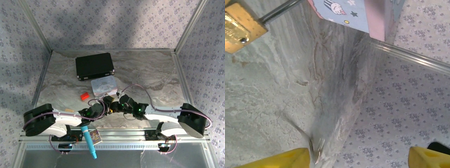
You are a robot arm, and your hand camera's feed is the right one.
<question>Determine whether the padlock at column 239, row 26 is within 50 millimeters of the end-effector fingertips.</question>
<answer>no</answer>
